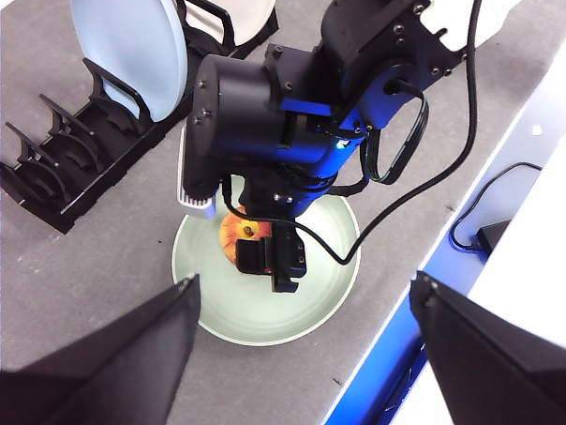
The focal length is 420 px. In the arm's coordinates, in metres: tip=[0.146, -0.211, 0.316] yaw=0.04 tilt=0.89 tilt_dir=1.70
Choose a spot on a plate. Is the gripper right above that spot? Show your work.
Plate: pixel (323, 285)
Going straight down, the gripper lands at: (343, 394)
Error right in the picture ≈ -0.014 m
Error up in the picture ≈ 0.102 m
Picture right, in the arm's axes = (cos(yaw), sin(yaw)) = (cos(0.04), sin(0.04)) = (0.999, 0.040)
Picture up, in the arm's axes = (-sin(yaw), cos(yaw)) = (-0.040, 0.999)
Move = error right × picture right + error up × picture up = -0.014 × (0.999, 0.040) + 0.102 × (-0.040, 0.999) = (-0.018, 0.101) m
Target = tip + move = (0.146, -0.211) + (-0.018, 0.101) = (0.128, -0.110) m
Length of the move = √((-0.018)² + 0.101²) = 0.103 m
Lined up (within 0.02 m)? 0.103 ≥ 0.02, so no
